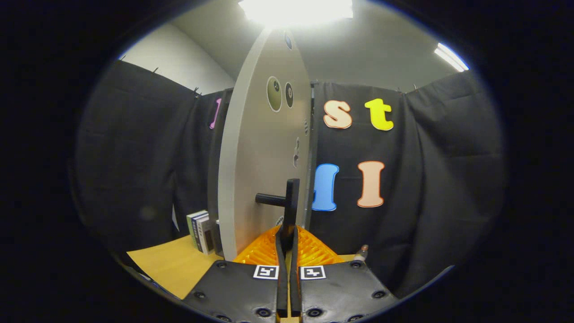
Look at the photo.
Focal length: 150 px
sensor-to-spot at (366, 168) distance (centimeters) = 71.6
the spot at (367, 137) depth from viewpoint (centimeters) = 73.3
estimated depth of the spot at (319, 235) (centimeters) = 71.4
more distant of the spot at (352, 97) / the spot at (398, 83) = spot at (398, 83)
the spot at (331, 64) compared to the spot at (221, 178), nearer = spot at (221, 178)
